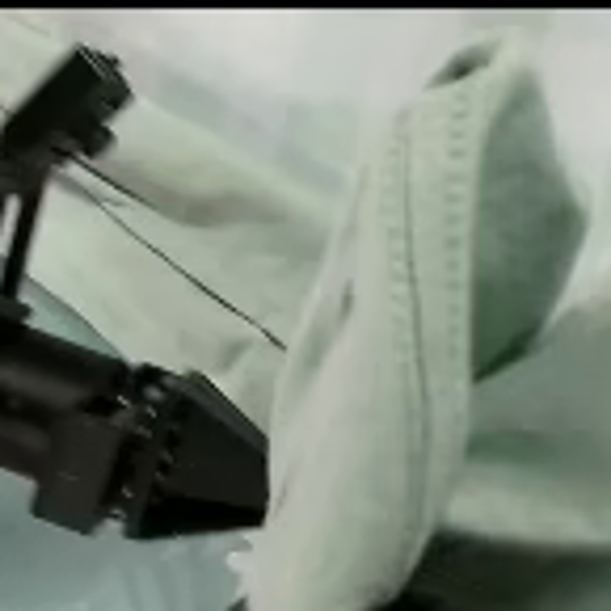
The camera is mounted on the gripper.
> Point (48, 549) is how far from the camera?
53cm
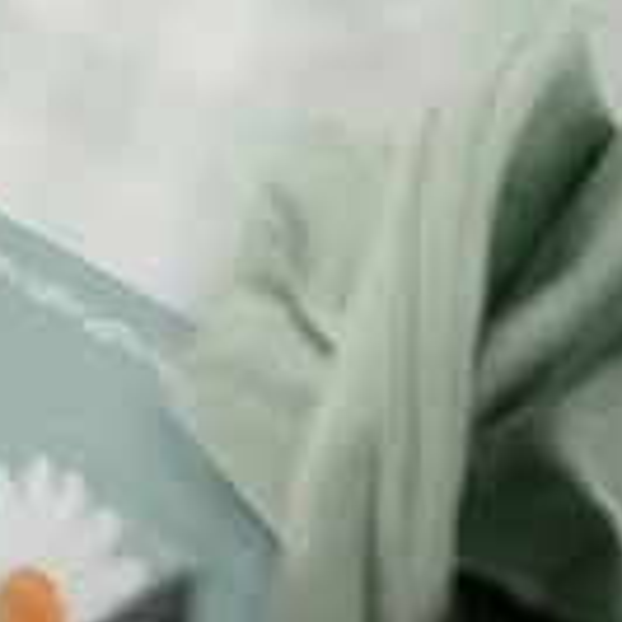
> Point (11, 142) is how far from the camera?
46cm
